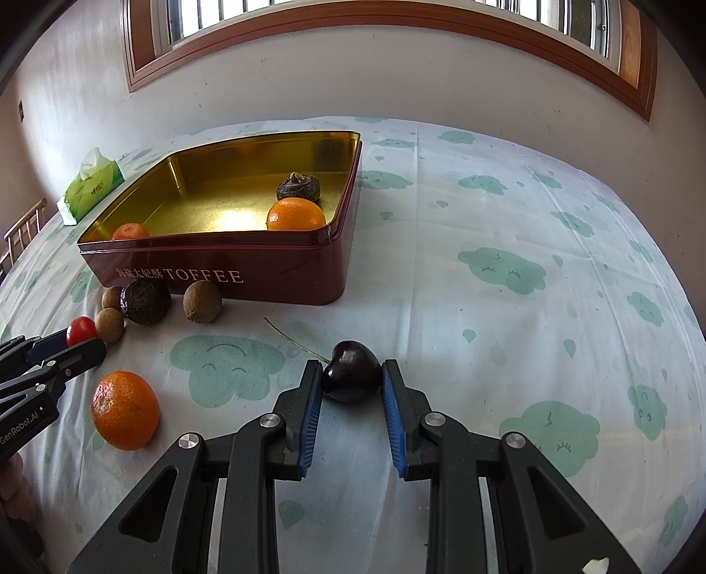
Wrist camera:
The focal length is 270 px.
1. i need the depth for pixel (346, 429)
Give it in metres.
Its depth is about 0.112 m.
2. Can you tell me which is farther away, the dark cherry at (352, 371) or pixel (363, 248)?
The farther one is pixel (363, 248).
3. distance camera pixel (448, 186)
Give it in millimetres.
It's about 253 mm away.
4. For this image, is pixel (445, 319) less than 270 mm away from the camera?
Yes.
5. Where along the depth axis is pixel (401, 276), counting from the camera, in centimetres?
Around 17.1 cm.
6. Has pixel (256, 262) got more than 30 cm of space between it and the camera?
No.
